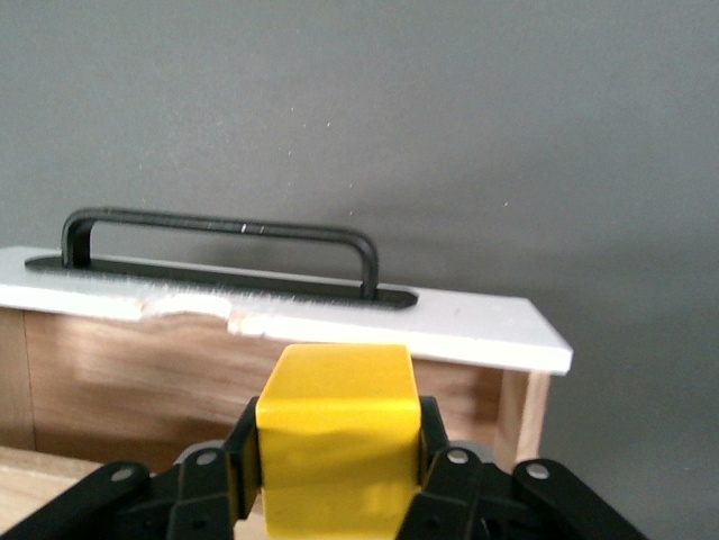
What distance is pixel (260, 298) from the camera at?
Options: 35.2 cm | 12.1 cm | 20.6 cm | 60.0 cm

20.6 cm

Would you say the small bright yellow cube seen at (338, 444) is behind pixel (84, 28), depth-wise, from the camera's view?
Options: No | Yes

No

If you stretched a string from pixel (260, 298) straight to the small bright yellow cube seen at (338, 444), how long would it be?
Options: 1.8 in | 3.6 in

3.6 in

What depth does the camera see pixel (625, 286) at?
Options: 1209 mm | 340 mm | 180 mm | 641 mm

340 mm

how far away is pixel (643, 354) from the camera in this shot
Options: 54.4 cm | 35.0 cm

35.0 cm

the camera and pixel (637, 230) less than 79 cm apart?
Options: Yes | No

Yes

